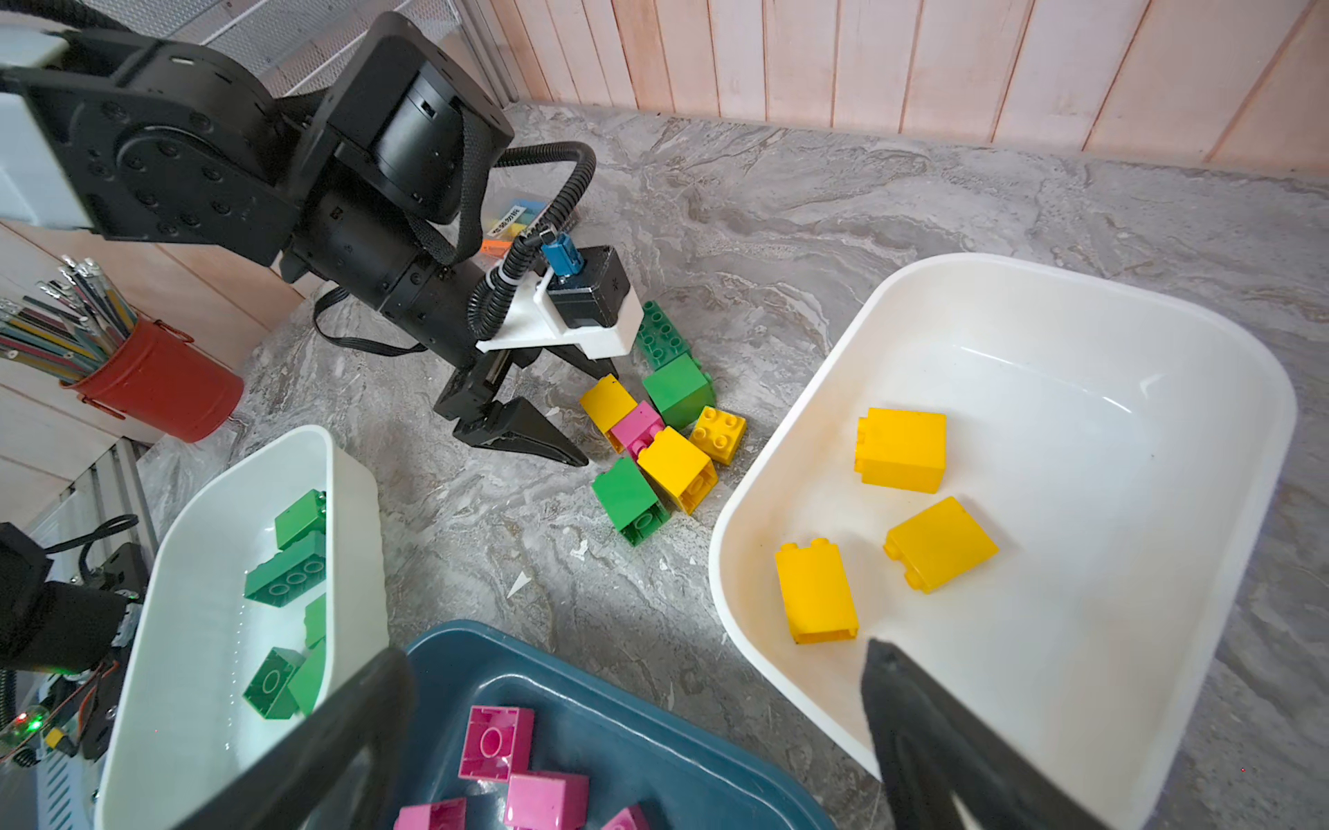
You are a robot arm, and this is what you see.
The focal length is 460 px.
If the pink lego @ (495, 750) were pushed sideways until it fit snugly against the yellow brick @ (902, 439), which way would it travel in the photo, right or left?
right
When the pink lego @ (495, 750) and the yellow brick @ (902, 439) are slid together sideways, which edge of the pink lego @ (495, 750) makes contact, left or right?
right
